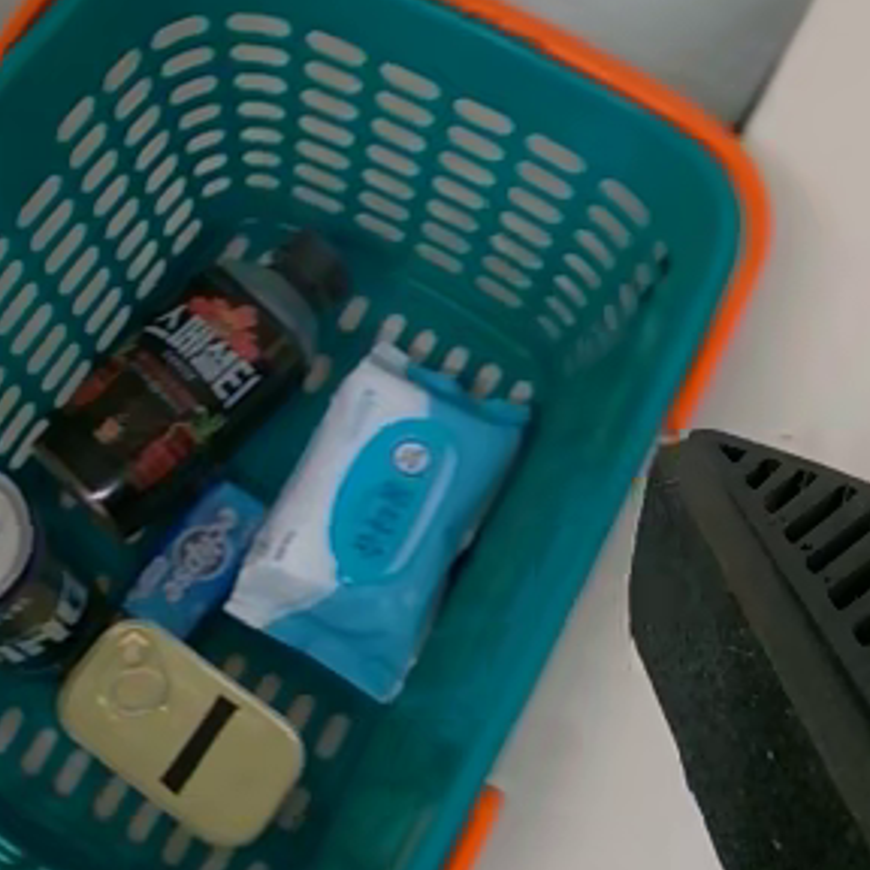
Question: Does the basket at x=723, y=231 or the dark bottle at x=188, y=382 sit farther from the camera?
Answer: dark bottle

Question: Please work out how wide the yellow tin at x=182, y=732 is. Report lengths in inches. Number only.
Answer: 2.2

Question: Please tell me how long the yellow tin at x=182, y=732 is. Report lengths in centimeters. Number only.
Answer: 10.0

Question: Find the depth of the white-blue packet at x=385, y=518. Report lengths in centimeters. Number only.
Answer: 50.7

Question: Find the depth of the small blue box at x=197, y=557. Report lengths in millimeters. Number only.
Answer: 529

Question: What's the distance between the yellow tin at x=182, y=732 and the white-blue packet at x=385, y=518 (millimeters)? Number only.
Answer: 122

